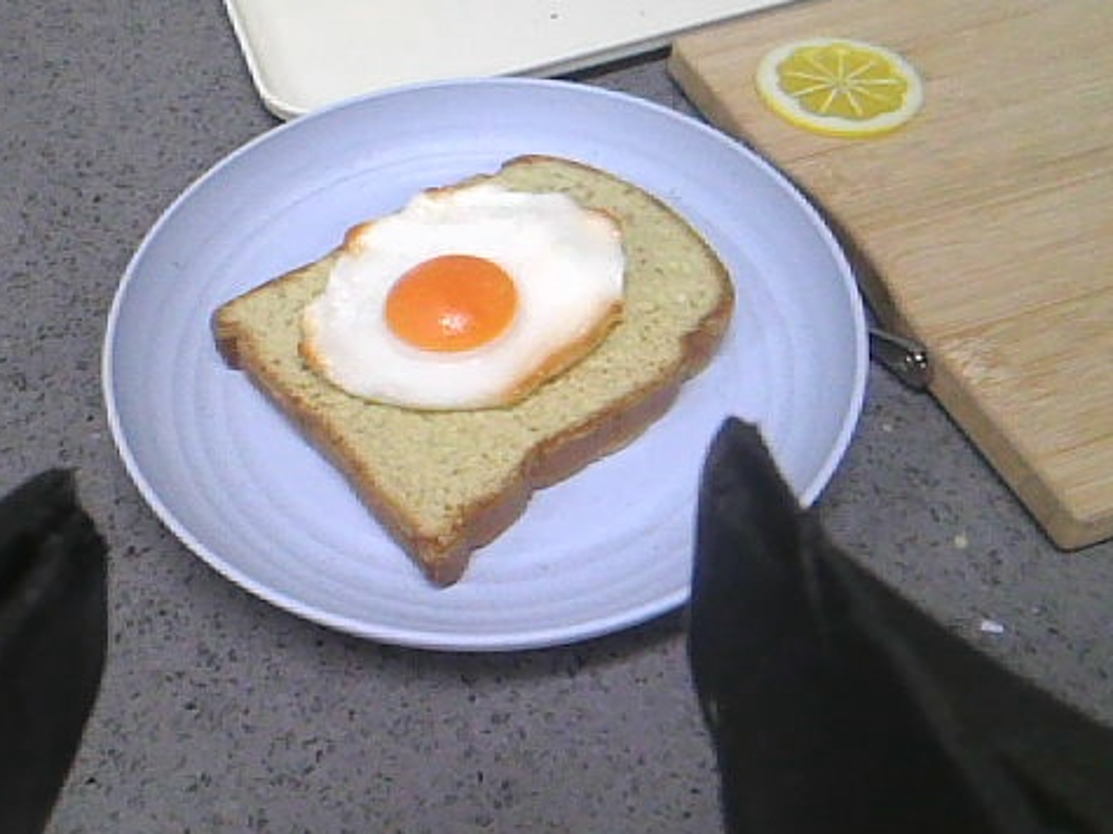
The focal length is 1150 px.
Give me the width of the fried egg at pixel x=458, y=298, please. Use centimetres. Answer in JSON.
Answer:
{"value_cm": 9.2}
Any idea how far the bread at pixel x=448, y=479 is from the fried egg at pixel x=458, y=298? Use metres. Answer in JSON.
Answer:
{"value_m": 0.056}
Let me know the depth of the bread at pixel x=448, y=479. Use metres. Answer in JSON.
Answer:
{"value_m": 0.311}
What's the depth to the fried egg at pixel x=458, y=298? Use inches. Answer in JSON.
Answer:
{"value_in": 13.3}
